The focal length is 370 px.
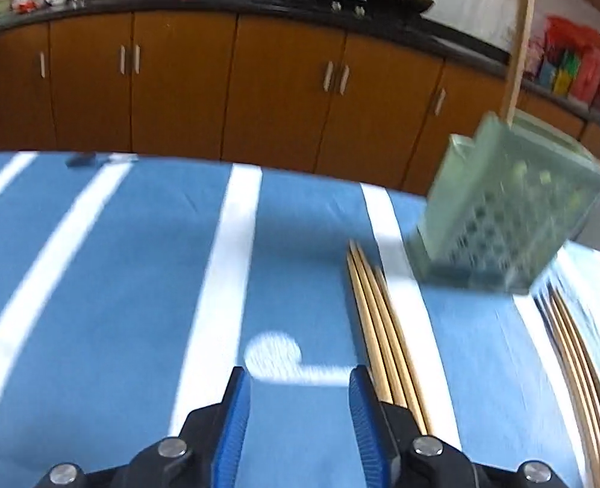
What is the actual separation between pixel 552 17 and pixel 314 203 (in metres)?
2.16

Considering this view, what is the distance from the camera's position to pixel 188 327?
0.21 metres

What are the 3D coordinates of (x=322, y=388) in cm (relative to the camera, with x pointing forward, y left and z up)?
(19.2, -1.2, -7.9)

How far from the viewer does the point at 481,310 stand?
0.885 feet

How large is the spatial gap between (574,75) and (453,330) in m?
1.98

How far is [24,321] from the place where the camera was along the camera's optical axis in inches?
7.08

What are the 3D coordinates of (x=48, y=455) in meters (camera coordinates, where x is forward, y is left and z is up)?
(0.125, 0.123, -0.097)

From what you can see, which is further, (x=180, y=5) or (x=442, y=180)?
(x=180, y=5)

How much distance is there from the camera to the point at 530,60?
152.9cm

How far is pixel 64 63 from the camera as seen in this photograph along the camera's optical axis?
3.653 ft

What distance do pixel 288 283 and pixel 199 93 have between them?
1229mm

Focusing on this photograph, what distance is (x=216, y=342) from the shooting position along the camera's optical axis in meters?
0.20

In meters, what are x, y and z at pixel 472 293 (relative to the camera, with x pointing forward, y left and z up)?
(0.286, -0.145, -0.039)

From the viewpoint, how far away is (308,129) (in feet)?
4.53

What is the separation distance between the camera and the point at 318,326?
22.7 centimetres

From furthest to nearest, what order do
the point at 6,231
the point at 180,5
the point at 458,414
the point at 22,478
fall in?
1. the point at 180,5
2. the point at 6,231
3. the point at 458,414
4. the point at 22,478

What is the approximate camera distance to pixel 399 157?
4.774ft

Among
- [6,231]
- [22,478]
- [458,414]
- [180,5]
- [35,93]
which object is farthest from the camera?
[35,93]

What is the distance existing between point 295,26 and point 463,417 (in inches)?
50.39

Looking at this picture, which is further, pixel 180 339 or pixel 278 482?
pixel 180 339

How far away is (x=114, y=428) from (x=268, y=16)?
1.30 meters

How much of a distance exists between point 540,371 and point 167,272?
0.28 meters
